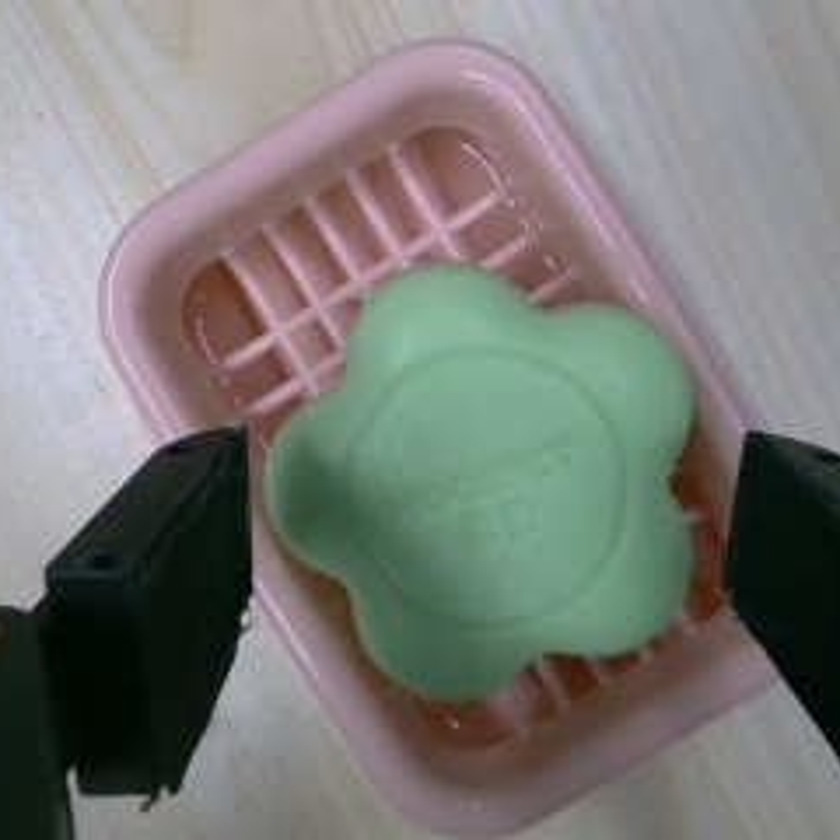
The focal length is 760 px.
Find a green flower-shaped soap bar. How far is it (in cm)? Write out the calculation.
Location: (470, 470)
Opposite edges: (479, 271), (479, 691)
Span in the image = 691 - 271 = 420 px
Actual span ~ 6.1 cm
Distance = focal length * actual span / span in the image = 760 * 6.1 / 420 = 11.0 cm
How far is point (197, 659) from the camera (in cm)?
8.0
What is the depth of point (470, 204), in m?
0.145
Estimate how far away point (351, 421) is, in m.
0.107
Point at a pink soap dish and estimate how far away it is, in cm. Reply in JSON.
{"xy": [428, 166], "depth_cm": 14.5}
